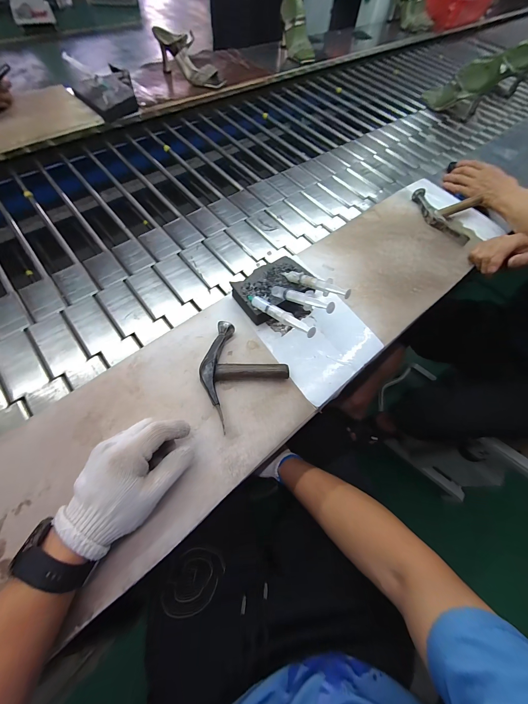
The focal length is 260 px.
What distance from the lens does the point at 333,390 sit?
16.33 inches

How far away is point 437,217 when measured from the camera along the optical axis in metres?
0.59

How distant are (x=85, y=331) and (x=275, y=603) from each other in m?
0.57

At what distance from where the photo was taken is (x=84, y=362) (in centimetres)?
45.9

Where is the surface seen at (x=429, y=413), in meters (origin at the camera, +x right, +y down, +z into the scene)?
(0.491, 0.184, 0.783)

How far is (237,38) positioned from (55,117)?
1120 millimetres

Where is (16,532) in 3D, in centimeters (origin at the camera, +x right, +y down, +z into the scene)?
(-28.6, 20.9, 30.5)

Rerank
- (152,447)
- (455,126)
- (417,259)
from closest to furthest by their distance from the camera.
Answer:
(152,447) < (417,259) < (455,126)

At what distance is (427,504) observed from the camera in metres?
0.94

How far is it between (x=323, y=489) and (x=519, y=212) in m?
0.71

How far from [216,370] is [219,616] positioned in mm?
420

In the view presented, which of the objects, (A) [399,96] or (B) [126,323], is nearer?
(B) [126,323]

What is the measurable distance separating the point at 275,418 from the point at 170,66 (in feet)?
3.95

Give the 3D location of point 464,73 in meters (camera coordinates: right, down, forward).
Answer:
(0.684, -0.952, 0.899)

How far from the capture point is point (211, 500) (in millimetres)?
335

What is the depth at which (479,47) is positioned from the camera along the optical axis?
1.36 m

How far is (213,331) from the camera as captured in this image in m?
0.44

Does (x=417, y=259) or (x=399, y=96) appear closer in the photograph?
(x=417, y=259)

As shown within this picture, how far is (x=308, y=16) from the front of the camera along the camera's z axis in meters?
1.56

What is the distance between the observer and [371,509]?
38.2 cm

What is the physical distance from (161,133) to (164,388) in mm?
865

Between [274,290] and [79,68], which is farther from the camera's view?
[79,68]

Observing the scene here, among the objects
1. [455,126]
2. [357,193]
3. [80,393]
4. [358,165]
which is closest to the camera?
[80,393]
